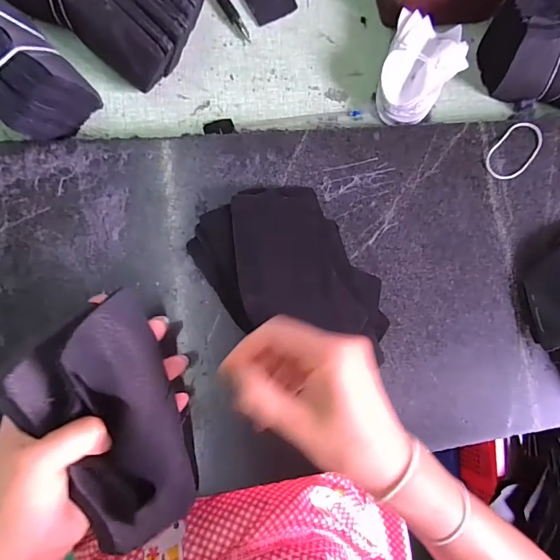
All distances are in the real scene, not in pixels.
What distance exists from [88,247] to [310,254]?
0.178m

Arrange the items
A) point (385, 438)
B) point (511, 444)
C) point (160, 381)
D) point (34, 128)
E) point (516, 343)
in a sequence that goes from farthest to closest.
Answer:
point (511, 444), point (516, 343), point (34, 128), point (160, 381), point (385, 438)

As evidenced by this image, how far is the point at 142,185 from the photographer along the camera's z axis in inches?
13.86

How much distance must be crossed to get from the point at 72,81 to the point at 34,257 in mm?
138

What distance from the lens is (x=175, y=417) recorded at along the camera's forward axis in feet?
0.984

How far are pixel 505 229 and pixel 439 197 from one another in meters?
0.073

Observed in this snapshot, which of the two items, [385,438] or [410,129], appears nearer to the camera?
[385,438]

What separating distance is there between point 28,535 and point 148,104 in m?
0.339

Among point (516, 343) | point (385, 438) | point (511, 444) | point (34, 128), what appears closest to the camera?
point (385, 438)

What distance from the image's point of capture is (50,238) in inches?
13.38

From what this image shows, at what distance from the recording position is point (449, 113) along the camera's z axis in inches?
16.58

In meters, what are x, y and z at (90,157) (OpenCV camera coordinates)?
(-0.153, -0.099, 0.352)

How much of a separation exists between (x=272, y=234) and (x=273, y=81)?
171mm

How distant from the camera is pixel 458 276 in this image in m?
0.370

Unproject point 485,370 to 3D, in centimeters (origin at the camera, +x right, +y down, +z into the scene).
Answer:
(18.9, 8.3, 35.9)

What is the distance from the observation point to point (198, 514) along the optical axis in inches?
15.43

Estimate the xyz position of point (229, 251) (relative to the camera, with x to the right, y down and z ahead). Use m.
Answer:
(-0.040, -0.023, 0.338)

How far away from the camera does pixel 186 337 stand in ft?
1.116

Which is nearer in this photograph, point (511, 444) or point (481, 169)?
point (481, 169)

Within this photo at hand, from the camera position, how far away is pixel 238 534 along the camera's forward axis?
0.373 meters

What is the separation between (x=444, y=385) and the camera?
1.163 feet

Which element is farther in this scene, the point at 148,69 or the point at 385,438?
the point at 148,69

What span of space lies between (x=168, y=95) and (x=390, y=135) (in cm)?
20.8
